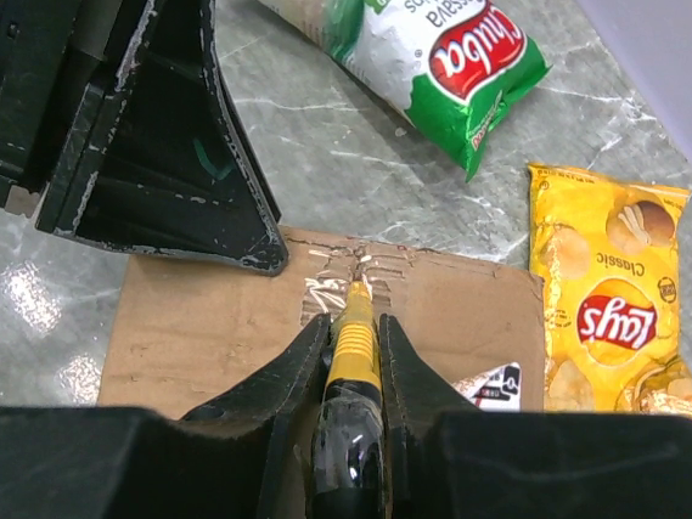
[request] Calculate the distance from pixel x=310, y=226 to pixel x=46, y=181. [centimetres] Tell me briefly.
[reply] Estimated: 26.6 cm.
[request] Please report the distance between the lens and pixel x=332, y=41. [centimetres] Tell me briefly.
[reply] About 40.4 cm.
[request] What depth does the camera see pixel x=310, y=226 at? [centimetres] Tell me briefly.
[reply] It's 40.3 cm away.
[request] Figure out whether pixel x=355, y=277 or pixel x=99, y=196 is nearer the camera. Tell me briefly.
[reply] It looks like pixel x=99, y=196 is nearer.
